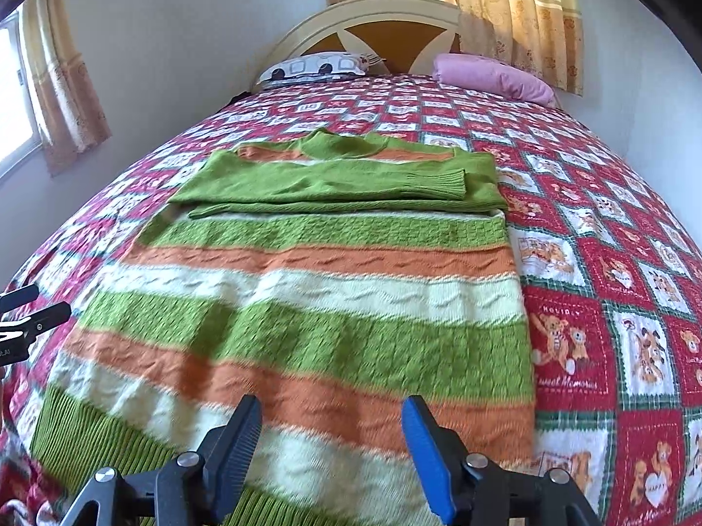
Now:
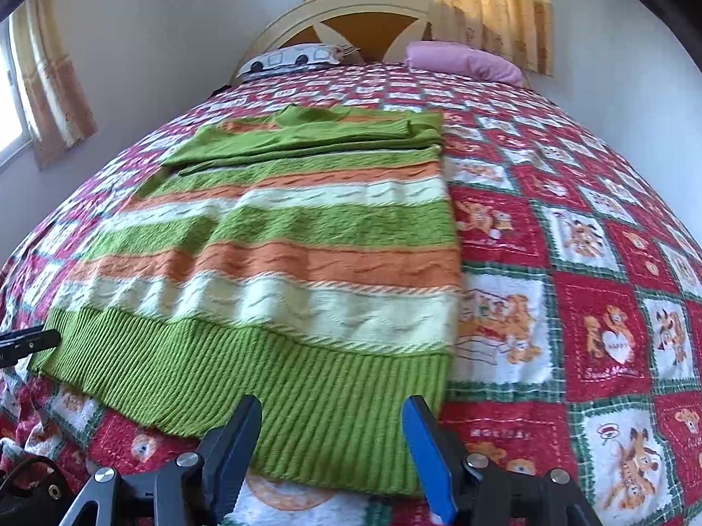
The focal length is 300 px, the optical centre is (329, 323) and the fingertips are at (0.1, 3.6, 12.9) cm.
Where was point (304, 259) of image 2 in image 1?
[353, 411]
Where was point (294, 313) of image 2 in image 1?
[343, 489]
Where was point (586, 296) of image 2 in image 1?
[643, 437]
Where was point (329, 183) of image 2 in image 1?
[379, 273]
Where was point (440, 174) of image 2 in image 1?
[514, 270]
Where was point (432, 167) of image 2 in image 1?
[503, 257]
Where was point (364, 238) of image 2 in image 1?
[429, 382]
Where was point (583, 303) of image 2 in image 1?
[638, 447]
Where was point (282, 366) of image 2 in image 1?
out of view
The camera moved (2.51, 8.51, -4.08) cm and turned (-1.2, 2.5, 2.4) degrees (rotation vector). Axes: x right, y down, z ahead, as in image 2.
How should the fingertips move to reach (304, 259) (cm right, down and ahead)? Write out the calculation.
Match in image 1: (353, 411)
Lens distortion: small
With the camera's turn undone = (353, 411) rotated by (1.2, -2.5, -2.4) degrees = (343, 403)
Disparity in y = 403 − 259 = 144 px
Pixels from centre = 403 − 323 = 80 px
Depth = (focal length × move down − pixels from centre × move ahead) / disparity = (300 × 8.51 − 80 × (-4.08)) / 144 = (2553 − (-326.4)) / 144 = 2879.4 / 144 = 20.0 cm
Right of the camera = (x − centre x) × depth / focal length = (304 − 329) × 20.0 / 300 = -1.7 cm
Down from the camera = (y − centre y) × depth / focal length = (259 − 323) × 20.0 / 300 = -4.3 cm
From the fingertips = (right, down, depth) − fingertips = (-1.7, -4.3, 20.0) − (0.1, 3.6, 12.9) = (-1.8, -7.9, 7.1) cm
Would closing now pinch that exact spot? no
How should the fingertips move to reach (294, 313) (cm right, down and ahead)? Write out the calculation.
Match in image 1: (343, 489)
Lens distortion: too large to triangulate
Depth by eye ≈ 17.3 cm
Right of the camera = (x − centre x) × depth / focal length = (294 − 329) × 17.3 / 300 = -2.0 cm
Down from the camera = (y − centre y) × depth / focal length = (313 − 323) × 17.3 / 300 = -0.6 cm
From the fingertips = (right, down, depth) − fingertips = (-2.0, -0.6, 17.3) − (0.1, 3.6, 12.9) = (-2.1, -4.2, 4.4) cm
Would closing now pinch that exact spot? no
